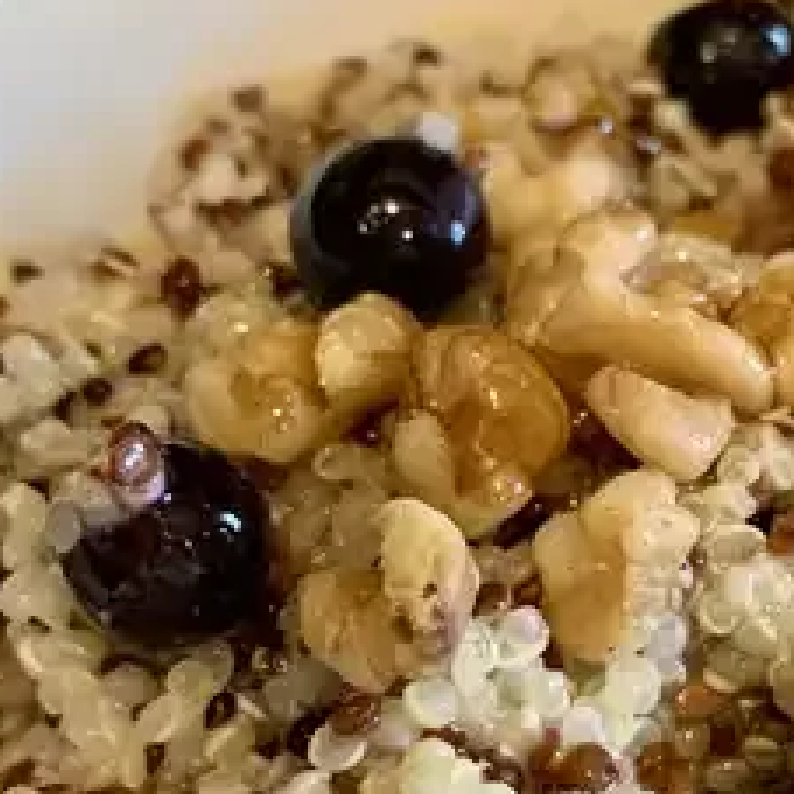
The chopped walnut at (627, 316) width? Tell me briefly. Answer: About 0.010 metres.
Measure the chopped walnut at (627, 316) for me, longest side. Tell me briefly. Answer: 0.019 metres.
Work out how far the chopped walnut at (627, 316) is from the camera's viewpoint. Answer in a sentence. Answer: Its depth is about 0.265 metres.
